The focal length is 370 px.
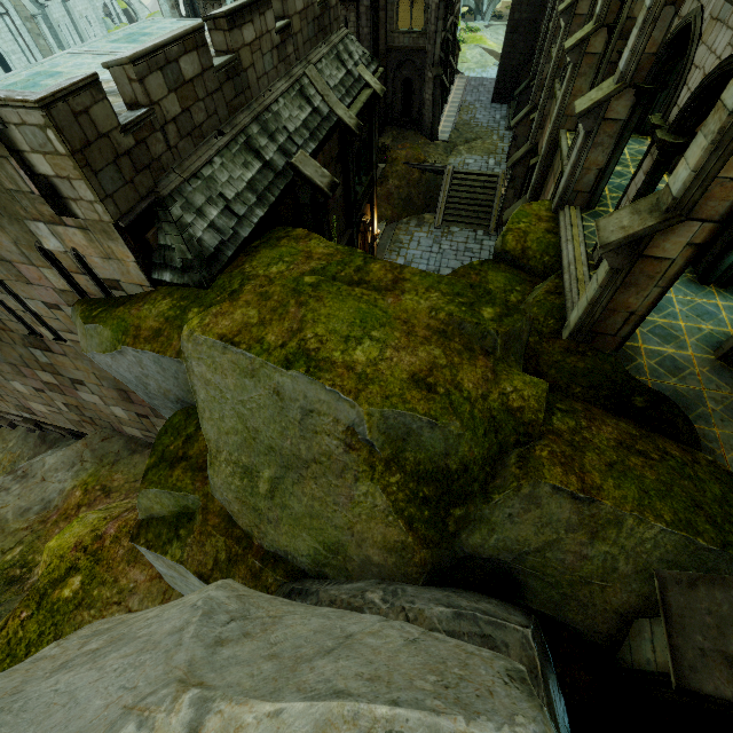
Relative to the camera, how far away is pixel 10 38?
1464 inches

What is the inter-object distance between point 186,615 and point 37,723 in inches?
38.1

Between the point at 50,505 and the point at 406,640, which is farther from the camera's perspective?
the point at 50,505

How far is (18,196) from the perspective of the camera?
280 inches

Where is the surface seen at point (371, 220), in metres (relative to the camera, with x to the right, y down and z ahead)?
(0.29, -8.22, 20.64)

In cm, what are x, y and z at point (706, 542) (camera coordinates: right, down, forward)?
(353, 183, 380)

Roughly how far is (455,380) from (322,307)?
7.29 feet

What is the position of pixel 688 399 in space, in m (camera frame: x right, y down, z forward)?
(6.54, 0.66, 7.43)

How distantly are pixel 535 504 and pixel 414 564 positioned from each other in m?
1.63

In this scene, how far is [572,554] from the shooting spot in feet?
14.1

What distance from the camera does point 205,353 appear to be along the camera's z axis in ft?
18.0

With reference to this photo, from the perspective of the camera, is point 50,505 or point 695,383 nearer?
point 695,383

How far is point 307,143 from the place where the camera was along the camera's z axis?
11703mm

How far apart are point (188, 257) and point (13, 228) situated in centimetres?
386

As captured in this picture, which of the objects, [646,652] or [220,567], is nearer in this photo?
[646,652]

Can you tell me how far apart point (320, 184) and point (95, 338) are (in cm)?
718

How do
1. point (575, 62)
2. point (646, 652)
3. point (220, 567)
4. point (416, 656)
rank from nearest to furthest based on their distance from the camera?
point (416, 656), point (646, 652), point (220, 567), point (575, 62)

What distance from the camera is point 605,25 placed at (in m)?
12.5

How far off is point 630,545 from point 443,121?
119 ft

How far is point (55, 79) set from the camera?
11812 mm

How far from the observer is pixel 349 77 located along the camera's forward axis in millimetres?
14719

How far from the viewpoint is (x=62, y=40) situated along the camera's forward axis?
41.5 m

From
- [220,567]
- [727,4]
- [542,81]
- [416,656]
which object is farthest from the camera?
[542,81]
